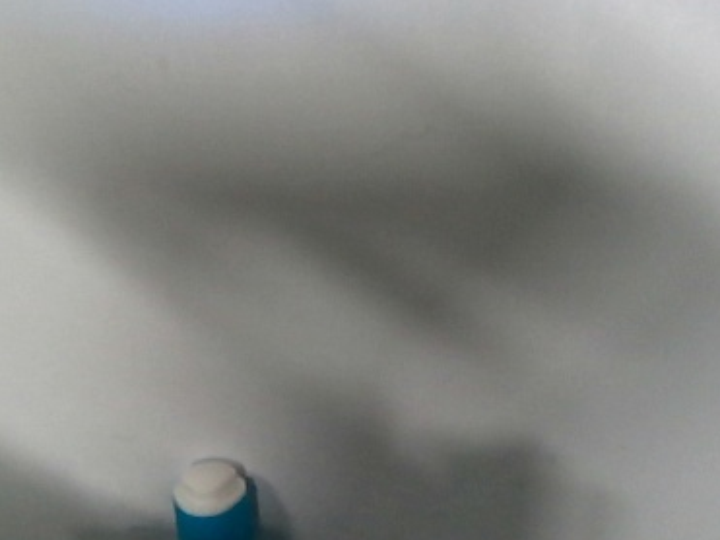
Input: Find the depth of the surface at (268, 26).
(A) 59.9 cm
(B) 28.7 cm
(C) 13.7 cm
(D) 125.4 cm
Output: C
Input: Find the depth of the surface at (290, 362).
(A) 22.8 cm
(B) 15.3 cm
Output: B
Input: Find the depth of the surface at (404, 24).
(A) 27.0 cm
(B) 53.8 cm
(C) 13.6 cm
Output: C
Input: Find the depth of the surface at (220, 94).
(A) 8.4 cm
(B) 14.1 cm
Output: B
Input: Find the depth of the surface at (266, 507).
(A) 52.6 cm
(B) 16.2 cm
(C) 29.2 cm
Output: B
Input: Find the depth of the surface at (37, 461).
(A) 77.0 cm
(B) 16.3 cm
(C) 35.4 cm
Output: B
